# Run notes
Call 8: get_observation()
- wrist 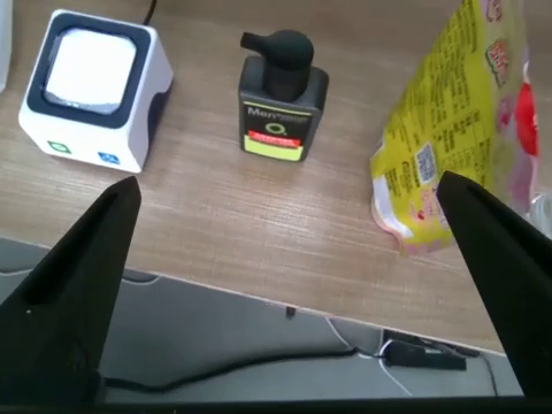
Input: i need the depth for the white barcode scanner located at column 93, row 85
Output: 11.6 in
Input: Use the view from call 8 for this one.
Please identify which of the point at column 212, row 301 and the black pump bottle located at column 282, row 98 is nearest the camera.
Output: the black pump bottle located at column 282, row 98
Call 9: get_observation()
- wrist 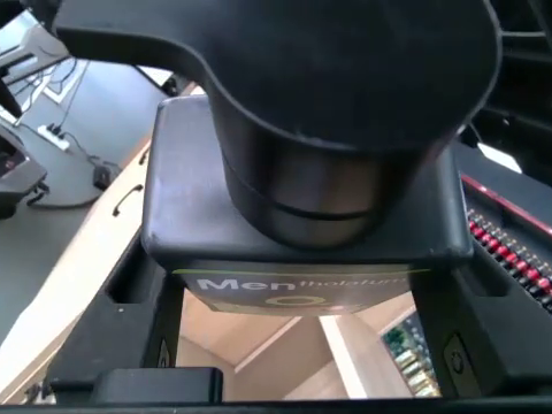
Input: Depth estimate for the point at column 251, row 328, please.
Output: 29.8 in
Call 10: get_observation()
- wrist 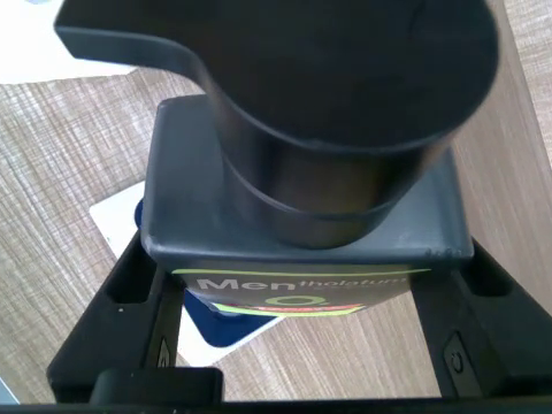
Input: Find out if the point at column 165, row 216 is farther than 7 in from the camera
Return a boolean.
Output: false
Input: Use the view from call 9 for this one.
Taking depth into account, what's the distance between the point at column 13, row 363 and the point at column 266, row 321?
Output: 20.0 in
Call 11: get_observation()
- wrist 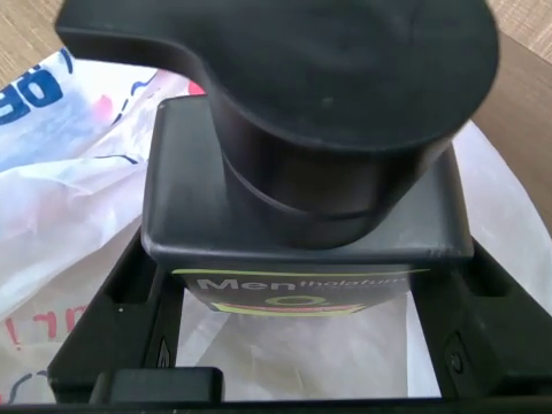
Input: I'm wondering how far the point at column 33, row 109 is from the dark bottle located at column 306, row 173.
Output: 5.3 in
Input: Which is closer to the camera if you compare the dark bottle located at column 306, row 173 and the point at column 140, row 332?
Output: the dark bottle located at column 306, row 173
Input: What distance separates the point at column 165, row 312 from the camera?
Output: 3.3 in
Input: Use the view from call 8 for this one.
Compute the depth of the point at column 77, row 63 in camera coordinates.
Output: 11.7 in
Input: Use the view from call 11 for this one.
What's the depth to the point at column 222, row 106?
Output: 1.8 in
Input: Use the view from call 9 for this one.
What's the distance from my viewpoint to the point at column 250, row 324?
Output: 29.5 in
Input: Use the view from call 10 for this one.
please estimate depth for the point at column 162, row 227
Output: 3.0 in
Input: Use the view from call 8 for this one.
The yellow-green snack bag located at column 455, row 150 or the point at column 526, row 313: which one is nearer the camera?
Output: the point at column 526, row 313
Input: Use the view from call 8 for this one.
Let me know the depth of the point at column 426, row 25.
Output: 16.4 in
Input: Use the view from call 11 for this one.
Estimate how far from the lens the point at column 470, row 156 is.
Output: 8.1 in
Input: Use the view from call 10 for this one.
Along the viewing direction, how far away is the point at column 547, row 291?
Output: 15.0 in
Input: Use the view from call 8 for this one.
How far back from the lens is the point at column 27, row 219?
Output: 12.3 in
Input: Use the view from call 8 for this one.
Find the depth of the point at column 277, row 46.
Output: 9.8 in
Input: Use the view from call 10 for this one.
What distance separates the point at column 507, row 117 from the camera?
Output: 13.3 in
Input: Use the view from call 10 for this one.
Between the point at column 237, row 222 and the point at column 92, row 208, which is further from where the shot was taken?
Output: the point at column 92, row 208
